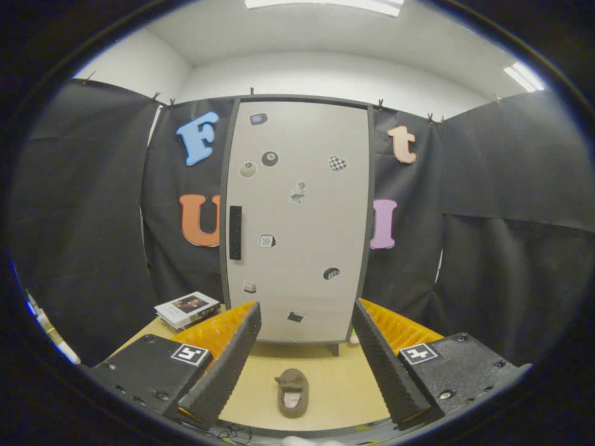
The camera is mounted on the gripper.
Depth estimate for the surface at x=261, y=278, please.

I'd say 51.5 centimeters.

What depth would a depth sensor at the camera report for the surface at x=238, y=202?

It's roughly 50.0 centimeters from the lens.

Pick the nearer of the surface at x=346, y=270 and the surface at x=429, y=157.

The nearer one is the surface at x=346, y=270.

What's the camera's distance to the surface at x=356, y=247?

About 50.6 centimeters from the camera.

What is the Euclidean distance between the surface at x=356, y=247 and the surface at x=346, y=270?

Around 7.5 centimeters.

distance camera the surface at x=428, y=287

Approximately 108.4 centimeters.

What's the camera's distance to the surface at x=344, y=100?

I'd estimate 47.7 centimeters.

